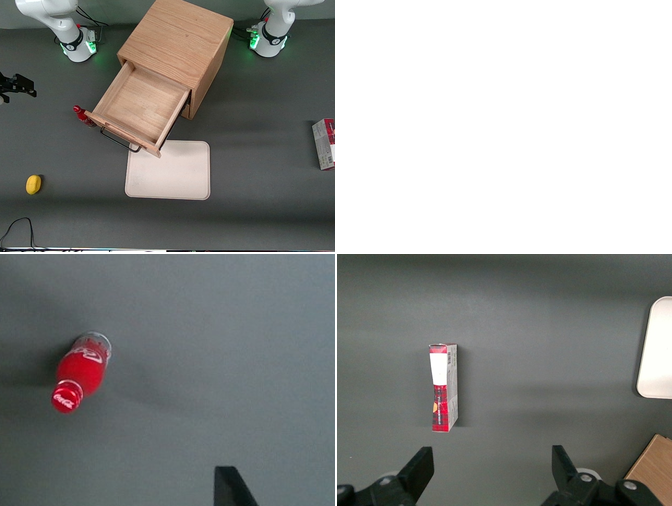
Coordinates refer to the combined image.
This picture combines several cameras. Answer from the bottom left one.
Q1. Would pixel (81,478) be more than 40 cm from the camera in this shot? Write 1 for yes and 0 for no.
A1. 1

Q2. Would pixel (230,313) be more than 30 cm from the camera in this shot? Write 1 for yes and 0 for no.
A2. 1

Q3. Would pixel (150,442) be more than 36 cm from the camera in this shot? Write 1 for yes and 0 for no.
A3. 1

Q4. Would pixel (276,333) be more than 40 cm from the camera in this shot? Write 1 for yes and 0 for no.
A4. 1

